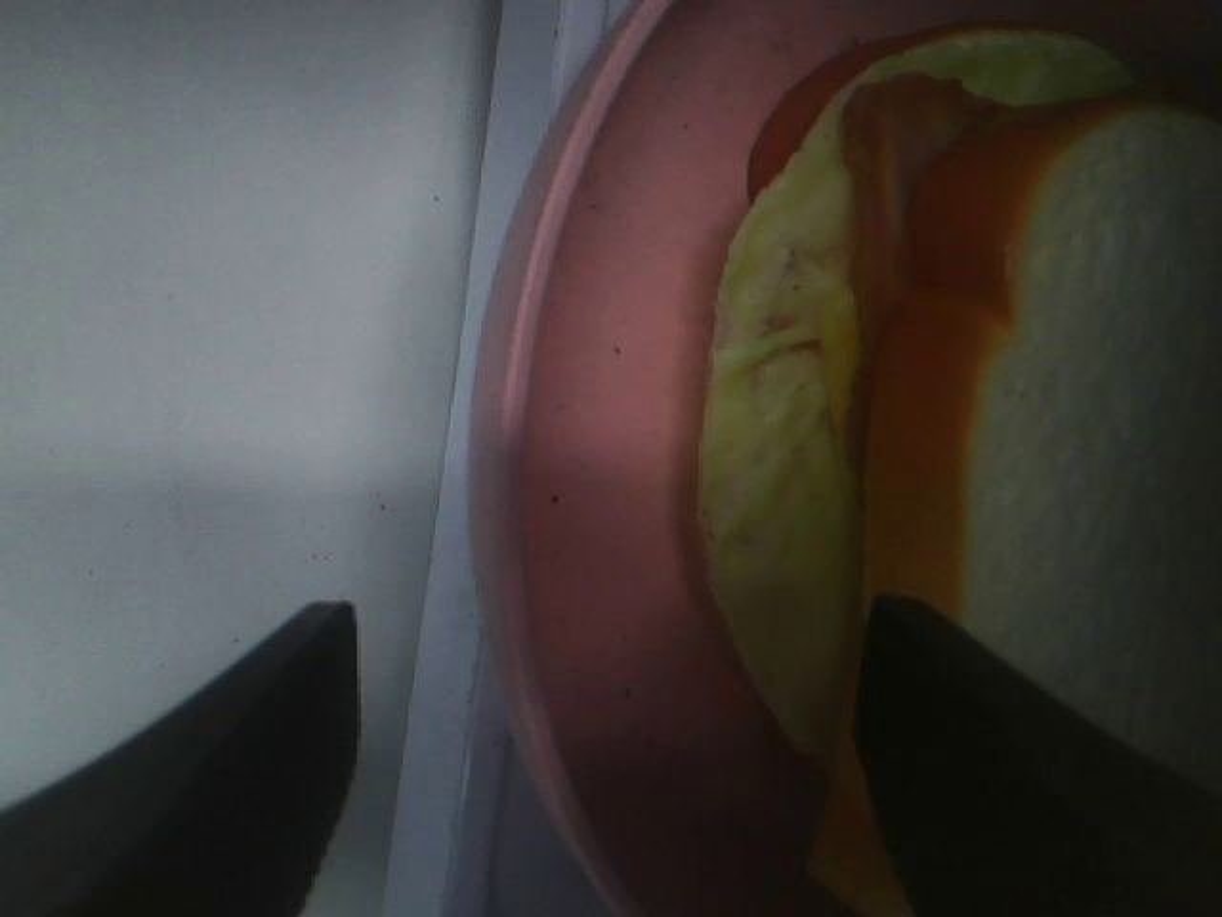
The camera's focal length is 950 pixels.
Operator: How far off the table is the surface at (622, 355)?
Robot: 6.1 cm
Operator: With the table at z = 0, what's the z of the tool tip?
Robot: 9.7 cm
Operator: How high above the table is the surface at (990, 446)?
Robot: 9.6 cm
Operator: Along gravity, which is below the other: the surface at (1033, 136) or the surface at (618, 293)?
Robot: the surface at (618, 293)
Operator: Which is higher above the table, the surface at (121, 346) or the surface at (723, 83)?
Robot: the surface at (723, 83)
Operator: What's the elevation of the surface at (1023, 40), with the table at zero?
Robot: 6.8 cm
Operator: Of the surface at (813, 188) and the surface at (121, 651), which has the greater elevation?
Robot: the surface at (813, 188)
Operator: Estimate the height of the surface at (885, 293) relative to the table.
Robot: 7.5 cm
